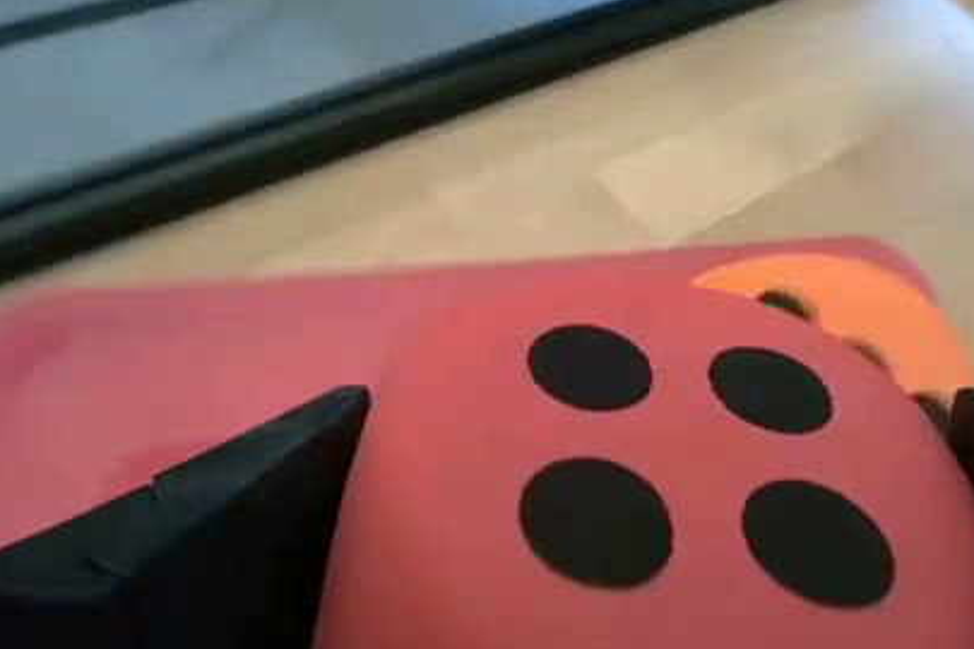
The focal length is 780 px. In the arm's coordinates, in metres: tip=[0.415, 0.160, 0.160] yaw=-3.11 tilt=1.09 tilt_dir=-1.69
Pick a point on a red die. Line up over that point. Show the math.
Red die: pixel (672, 484)
Where the gripper would land: (651, 422)
Gap right in the image ~ -0.007 m, after correcting for the viewing angle (in raw pixels, the point is right of the landing spot)
Gap up in the image ~ -0.022 m
Image right, in the arm's axes = (cos(yaw), sin(yaw)) = (cos(-3.11), sin(-3.11)) = (-1.000, -0.032)
Image up, in the arm's axes = (-sin(yaw), cos(yaw)) = (0.032, -1.000)
Move = gap right * image right + gap up * image up = -0.007 * (-1.000, -0.032) + (-0.022) * (0.032, -1.000) = (0.006, 0.022) m
Target = tip + move = (0.415, 0.160) + (0.006, 0.022) = (0.421, 0.182) m
Length of the move = sqrt(0.006**2 + 0.022**2) = 0.023 m
Lined up before the move (within 0.02 m)? 0.023 >= 0.02, so no
